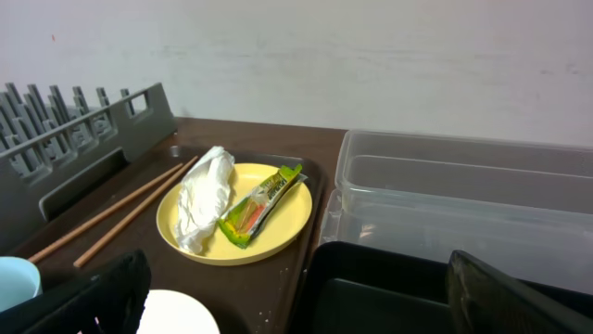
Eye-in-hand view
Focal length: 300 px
[INFO] the grey dish rack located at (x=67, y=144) side relative to gripper (left/right): left
[INFO] the yellow plate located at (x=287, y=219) observed depth: 36.7 cm
[INFO] the grey dish rack axial distance ahead of gripper: 29.5 cm
